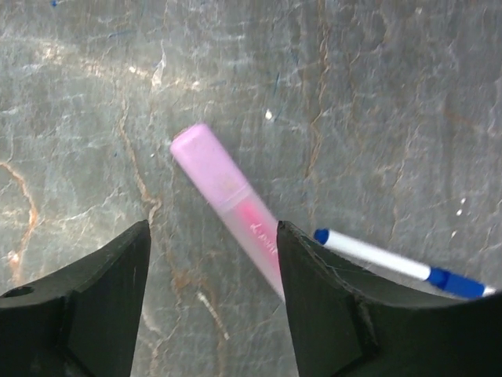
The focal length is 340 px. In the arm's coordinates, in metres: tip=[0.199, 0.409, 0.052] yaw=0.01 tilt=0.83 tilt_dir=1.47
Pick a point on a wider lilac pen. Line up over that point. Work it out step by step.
Wider lilac pen: pixel (201, 156)
Going straight down, the gripper lands at: (205, 214)
Error right in the picture ≈ -0.004 m
Error up in the picture ≈ 0.032 m
Picture right, in the arm's axes = (cos(yaw), sin(yaw)) = (cos(0.01), sin(0.01)) = (1.000, 0.010)
Picture up, in the arm's axes = (-sin(yaw), cos(yaw)) = (-0.010, 1.000)
Move = error right × picture right + error up × picture up = -0.004 × (1.000, 0.010) + 0.032 × (-0.010, 1.000) = (-0.004, 0.032) m
New position = tip + move = (0.199, 0.409) + (-0.004, 0.032) = (0.195, 0.441) m
Distance to move = √((-0.004)² + 0.032²) = 0.032 m
Lined up to begin with (within 0.02 m)? 0.032 ≥ 0.02, so no
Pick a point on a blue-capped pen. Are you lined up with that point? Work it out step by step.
Blue-capped pen: pixel (452, 283)
Going straight down, the gripper lands at: (205, 214)
Error right in the picture ≈ 0.143 m
Error up in the picture ≈ -0.039 m
Picture right, in the arm's axes = (cos(yaw), sin(yaw)) = (cos(0.01), sin(0.01)) = (1.000, 0.010)
Picture up, in the arm's axes = (-sin(yaw), cos(yaw)) = (-0.010, 1.000)
Move = error right × picture right + error up × picture up = 0.143 × (1.000, 0.010) + (-0.039) × (-0.010, 1.000) = (0.143, -0.038) m
New position = tip + move = (0.199, 0.409) + (0.143, -0.038) = (0.342, 0.371) m
Distance to move = √(0.143² + (-0.038)²) = 0.148 m
Lined up (within 0.02 m)? 0.148 ≥ 0.02, so no
